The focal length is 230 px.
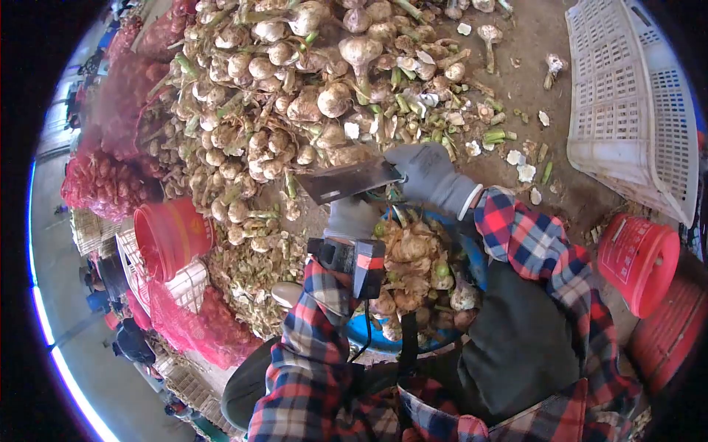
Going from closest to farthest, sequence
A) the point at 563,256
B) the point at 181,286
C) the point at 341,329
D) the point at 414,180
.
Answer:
the point at 563,256 < the point at 341,329 < the point at 414,180 < the point at 181,286

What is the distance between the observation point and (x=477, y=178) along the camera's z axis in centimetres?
46.3

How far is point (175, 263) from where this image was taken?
0.471 metres

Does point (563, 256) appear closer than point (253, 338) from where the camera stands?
Yes

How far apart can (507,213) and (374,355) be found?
2.131 feet

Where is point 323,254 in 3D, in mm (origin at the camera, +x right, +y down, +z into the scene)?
(-63, 40, 274)

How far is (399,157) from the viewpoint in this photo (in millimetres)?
286

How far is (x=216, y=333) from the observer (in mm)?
661

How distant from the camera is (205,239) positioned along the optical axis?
24.83 inches

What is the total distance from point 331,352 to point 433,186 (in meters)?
0.244

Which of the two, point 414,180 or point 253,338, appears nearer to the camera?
point 414,180

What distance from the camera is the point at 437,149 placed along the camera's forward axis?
0.273 meters

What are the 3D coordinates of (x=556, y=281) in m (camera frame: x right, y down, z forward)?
(0.199, 0.064, 0.182)

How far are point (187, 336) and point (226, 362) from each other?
0.212 meters

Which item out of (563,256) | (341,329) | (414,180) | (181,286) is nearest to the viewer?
(563,256)

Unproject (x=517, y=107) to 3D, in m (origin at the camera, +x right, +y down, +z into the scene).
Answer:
(0.327, -0.264, 0.394)

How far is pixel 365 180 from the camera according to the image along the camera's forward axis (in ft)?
0.878

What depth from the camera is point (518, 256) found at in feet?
0.788

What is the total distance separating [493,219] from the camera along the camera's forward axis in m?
0.240

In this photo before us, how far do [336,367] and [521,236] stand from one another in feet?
0.920

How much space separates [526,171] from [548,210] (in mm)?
126

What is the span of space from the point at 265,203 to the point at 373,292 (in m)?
0.465
